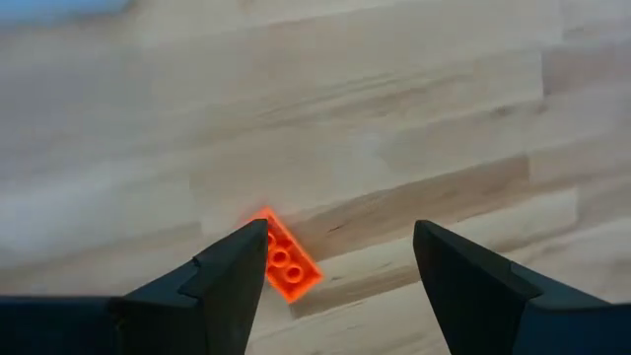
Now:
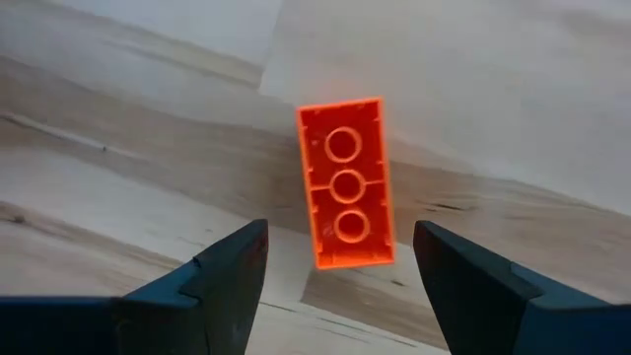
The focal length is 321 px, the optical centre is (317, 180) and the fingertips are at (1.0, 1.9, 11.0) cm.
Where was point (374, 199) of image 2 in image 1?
[295, 255]
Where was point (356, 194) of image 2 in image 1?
[286, 259]
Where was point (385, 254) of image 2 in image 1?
[318, 276]
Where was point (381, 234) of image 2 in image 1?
[309, 268]
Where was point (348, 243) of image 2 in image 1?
[296, 282]
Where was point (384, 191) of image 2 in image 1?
[297, 249]
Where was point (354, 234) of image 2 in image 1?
[296, 276]
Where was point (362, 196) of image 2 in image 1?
[289, 257]
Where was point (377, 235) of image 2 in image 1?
[307, 270]
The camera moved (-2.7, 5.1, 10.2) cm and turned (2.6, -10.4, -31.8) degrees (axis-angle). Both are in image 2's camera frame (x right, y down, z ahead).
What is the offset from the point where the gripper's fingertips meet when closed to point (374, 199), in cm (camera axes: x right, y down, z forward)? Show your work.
In image 1: (295, 255)
Lens distortion: small
With the camera's turn undone = (295, 255) rotated by (-2.6, 10.4, 31.8) degrees = (310, 262)
Parallax in x = 310 - 374 = -64 px
Pixels from centre = 310 - 317 = -7 px
Depth = (focal length * move right - pixels from centre * move ahead) / parallax = (321 * (-2.7) - (-7) * 10.2) / (-64) = (-866.7 - (-71.4)) / (-64) = -795.3 / (-64) = 12.4 cm
Right of the camera = (x - centre x) * depth / focal length = (374 - 317) * 12.4 / 321 = 2.2 cm
Down from the camera = (y - centre y) * depth / focal length = (199 - 180) * 12.4 / 321 = 0.7 cm
Offset = (right, down, depth) - fingertips = (2.2, 0.7, 12.4) - (1.0, 1.9, 11.0) = (1.2, -1.2, 1.4) cm
Would the fingertips close on that exact spot? no
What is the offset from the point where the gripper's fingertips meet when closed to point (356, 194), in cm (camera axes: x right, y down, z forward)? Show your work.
In image 1: (286, 259)
Lens distortion: small
With the camera's turn undone = (286, 259) rotated by (-2.6, 10.4, 31.8) degrees = (301, 260)
Parallax in y = 260 - 194 = 66 px
Pixels from centre = 260 - 180 = 80 px
Depth = (focal length * move down - pixels from centre * move ahead) / parallax = (321 * 5.1 - 80 * 10.2) / 66 = (1637.1 - 816) / 66 = 821.1 / 66 = 12.4 cm
Right of the camera = (x - centre x) * depth / focal length = (356 - 317) * 12.4 / 321 = 1.5 cm
Down from the camera = (y - centre y) * depth / focal length = (194 - 180) * 12.4 / 321 = 0.5 cm
Offset = (right, down, depth) - fingertips = (1.5, 0.5, 12.4) - (1.0, 1.9, 11.0) = (0.5, -1.4, 1.4) cm
Would the fingertips close on that exact spot? no
